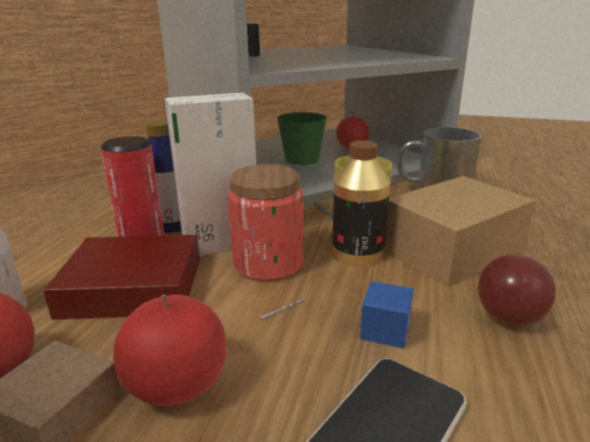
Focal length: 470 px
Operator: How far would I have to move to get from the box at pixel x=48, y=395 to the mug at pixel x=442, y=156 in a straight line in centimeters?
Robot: 55.5
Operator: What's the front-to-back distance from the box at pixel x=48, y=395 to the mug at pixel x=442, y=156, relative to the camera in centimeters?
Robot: 34.0
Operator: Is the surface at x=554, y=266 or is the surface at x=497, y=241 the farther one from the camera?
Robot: surface at x=554, y=266
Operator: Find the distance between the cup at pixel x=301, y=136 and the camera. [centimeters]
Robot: 79.2
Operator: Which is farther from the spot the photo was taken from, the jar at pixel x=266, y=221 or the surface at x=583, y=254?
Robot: surface at x=583, y=254
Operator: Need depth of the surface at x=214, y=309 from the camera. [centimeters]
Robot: 46.3
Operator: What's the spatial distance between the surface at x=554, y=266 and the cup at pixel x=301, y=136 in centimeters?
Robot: 164.6
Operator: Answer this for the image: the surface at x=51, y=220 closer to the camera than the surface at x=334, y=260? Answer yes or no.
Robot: no
